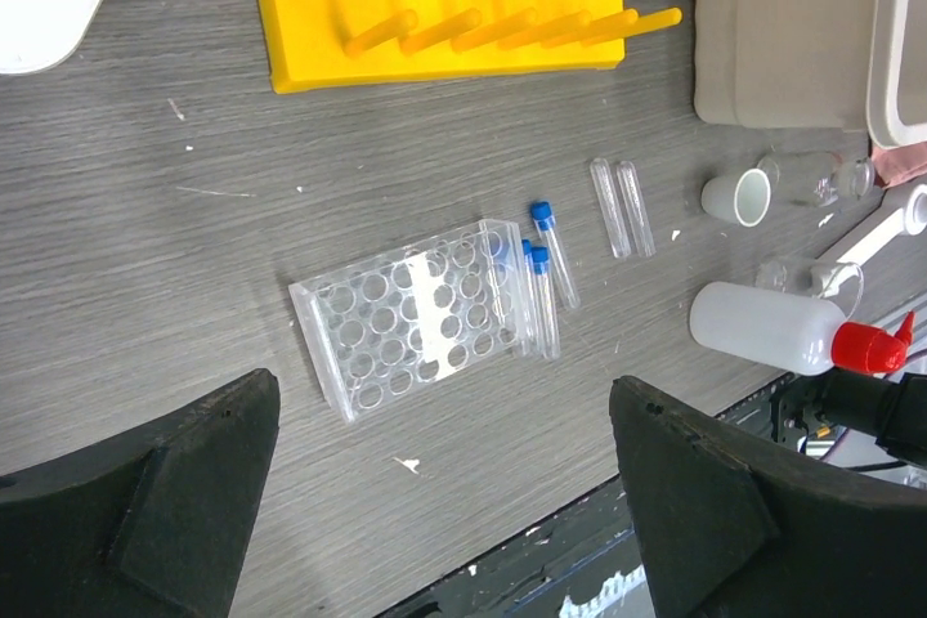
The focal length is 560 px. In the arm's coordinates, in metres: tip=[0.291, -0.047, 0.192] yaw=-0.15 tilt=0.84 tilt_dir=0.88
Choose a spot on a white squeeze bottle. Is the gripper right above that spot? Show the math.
White squeeze bottle: pixel (787, 331)
Spot straight below the gripper: (282, 292)
Error right in the image ~ 0.349 m
Error up in the image ~ -0.043 m
Image right, in the arm's axes = (cos(yaw), sin(yaw)) = (cos(-0.15), sin(-0.15)) = (0.989, -0.149)
Image up, in the arm's axes = (-sin(yaw), cos(yaw)) = (0.149, 0.989)
Move = error right * image right + error up * image up = 0.349 * (0.989, -0.149) + (-0.043) * (0.149, 0.989) = (0.339, -0.095) m
Goal = tip + move = (0.291, -0.047) + (0.339, -0.095) = (0.630, -0.142) m
Distance to move = sqrt(0.339**2 + (-0.095)**2) = 0.352 m
Lined up (within 0.02 m)? 0.352 >= 0.02, so no
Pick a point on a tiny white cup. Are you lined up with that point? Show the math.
Tiny white cup: pixel (738, 192)
Spot straight below the gripper: (282, 292)
Error right in the image ~ 0.341 m
Error up in the image ~ 0.059 m
Image right, in the arm's axes = (cos(yaw), sin(yaw)) = (cos(-0.15), sin(-0.15)) = (0.989, -0.149)
Image up, in the arm's axes = (-sin(yaw), cos(yaw)) = (0.149, 0.989)
Move = error right * image right + error up * image up = 0.341 * (0.989, -0.149) + 0.059 * (0.149, 0.989) = (0.346, 0.008) m
Goal = tip + move = (0.291, -0.047) + (0.346, 0.008) = (0.637, -0.039) m
Distance to move = sqrt(0.346**2 + 0.008**2) = 0.346 m
Lined up (within 0.02 m)? 0.346 >= 0.02, so no
